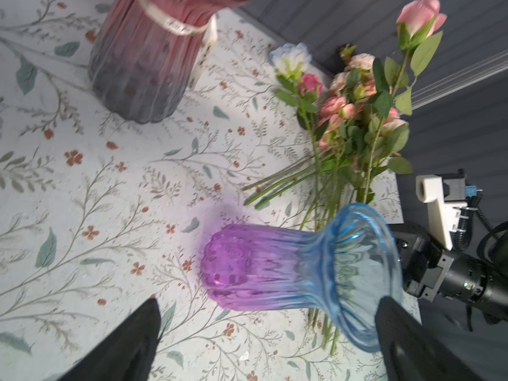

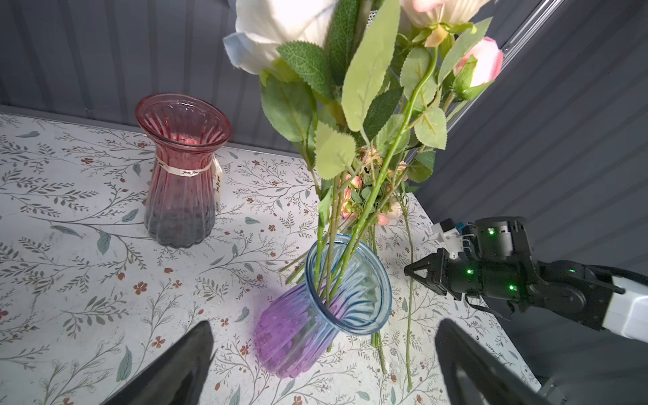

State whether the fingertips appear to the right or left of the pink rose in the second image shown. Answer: left
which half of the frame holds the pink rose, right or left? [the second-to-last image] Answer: right
